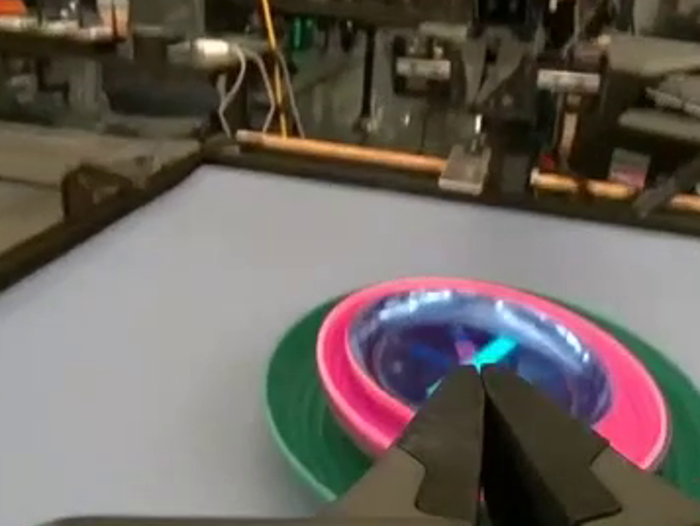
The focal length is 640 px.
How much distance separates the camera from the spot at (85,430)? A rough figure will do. Approximately 0.35 m.
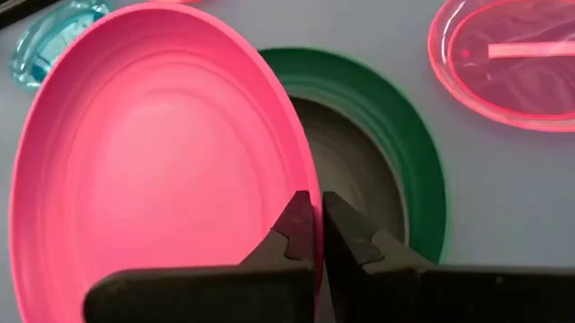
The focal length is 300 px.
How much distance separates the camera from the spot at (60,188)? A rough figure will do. Approximately 0.17 m.
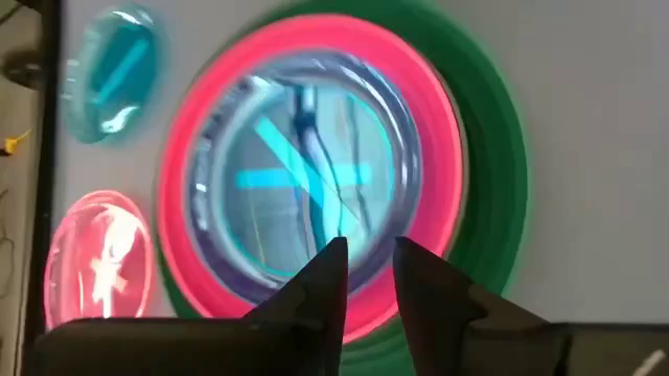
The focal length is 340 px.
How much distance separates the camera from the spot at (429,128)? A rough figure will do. Approximately 0.17 m.
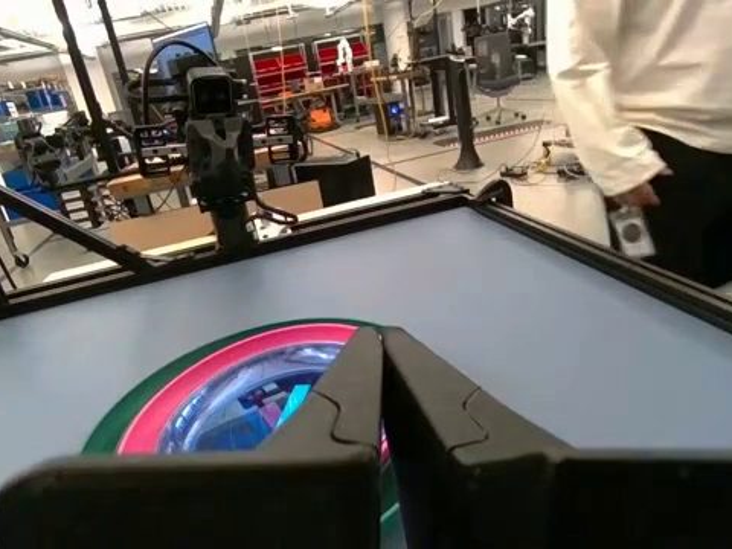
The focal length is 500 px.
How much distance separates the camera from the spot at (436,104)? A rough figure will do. Approximately 4.73 m.
